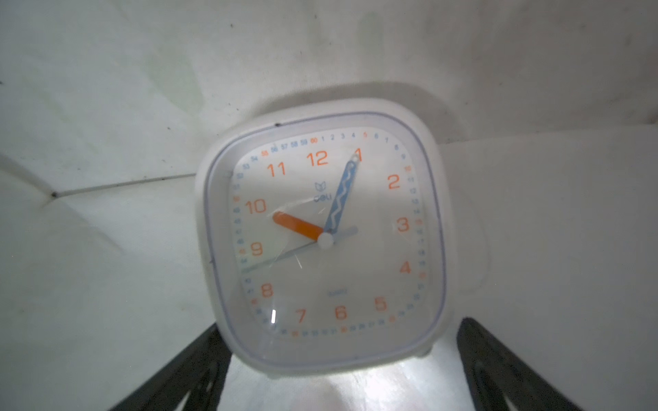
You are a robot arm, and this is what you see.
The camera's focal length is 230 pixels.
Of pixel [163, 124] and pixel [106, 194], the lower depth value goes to pixel [163, 124].
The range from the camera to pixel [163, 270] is 13cm.
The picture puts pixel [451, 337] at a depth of 13cm.
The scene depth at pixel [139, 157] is 11cm.
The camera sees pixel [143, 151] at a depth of 11cm.
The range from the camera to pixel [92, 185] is 12cm.
